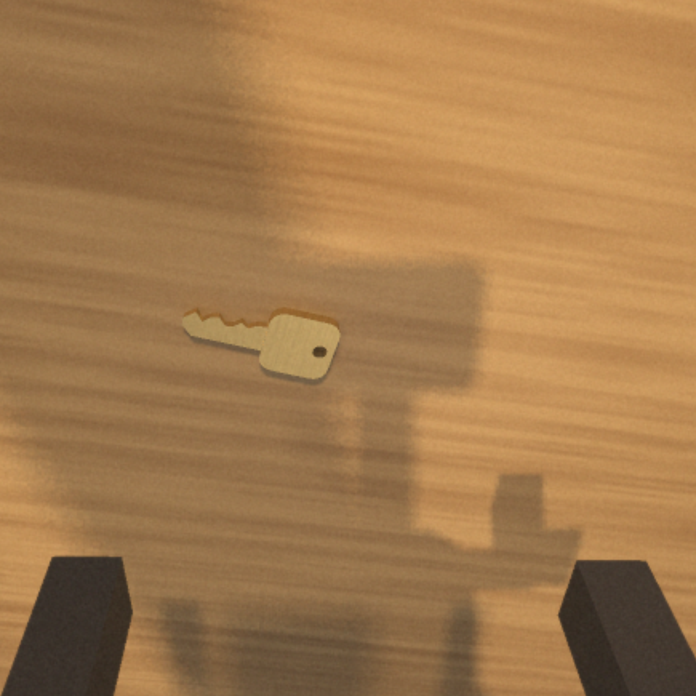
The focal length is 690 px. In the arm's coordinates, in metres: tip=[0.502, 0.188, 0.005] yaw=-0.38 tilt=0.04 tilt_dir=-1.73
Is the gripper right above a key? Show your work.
Key: at (276, 338)
Where the gripper would land: (331, 362)
Error right in the image ~ -0.015 m
Error up in the image ~ 0.011 m
Image right, in the arm's axes = (cos(yaw), sin(yaw)) = (cos(-0.38), sin(-0.38)) = (0.929, -0.371)
Image up, in the arm's axes = (-sin(yaw), cos(yaw)) = (0.371, 0.929)
Move = error right * image right + error up * image up = -0.015 * (0.929, -0.371) + 0.011 * (0.371, 0.929) = (-0.010, 0.016) m
Goal = tip + move = (0.502, 0.188) + (-0.010, 0.016) = (0.492, 0.204) m
Length of the move = sqrt((-0.010)**2 + 0.016**2) = 0.019 m
Lined up (within 0.02 m)? 0.019 < 0.02, so yes
